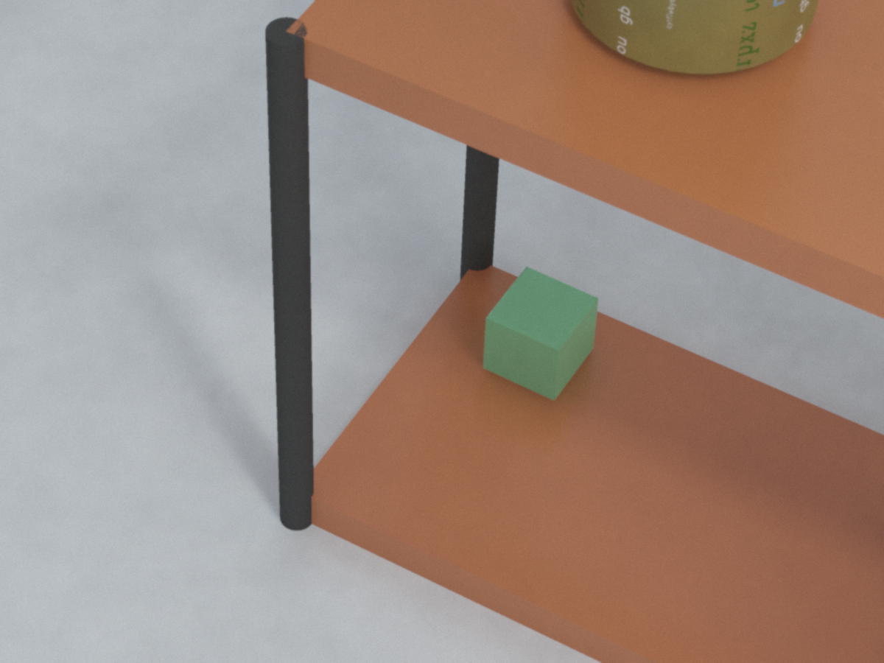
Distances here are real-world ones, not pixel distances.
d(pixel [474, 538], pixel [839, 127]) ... 278 millimeters.
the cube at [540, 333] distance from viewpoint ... 1098 millimeters.
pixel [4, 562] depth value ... 1077 millimeters.
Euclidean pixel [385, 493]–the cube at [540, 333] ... 94 millimeters.
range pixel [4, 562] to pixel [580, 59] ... 350 millimeters.
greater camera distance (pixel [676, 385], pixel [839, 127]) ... Pixel [676, 385].
